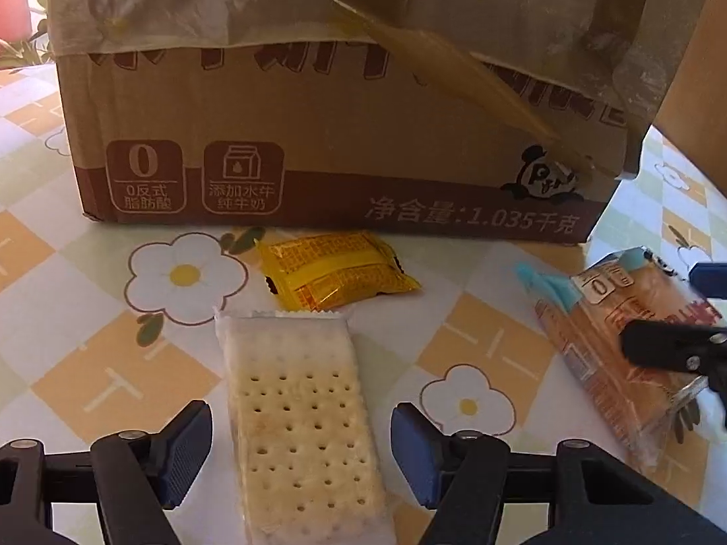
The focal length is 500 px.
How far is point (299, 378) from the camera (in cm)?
15.9
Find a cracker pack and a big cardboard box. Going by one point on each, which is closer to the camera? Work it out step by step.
Cracker pack: pixel (304, 431), depth: about 15.1 cm
Big cardboard box: pixel (361, 47), depth: about 17.3 cm
Depths: 15.1 < 17.3
Closer: cracker pack
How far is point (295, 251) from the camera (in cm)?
22.4
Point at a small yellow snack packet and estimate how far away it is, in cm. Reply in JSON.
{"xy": [334, 272], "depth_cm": 21.6}
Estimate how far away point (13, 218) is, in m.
0.235
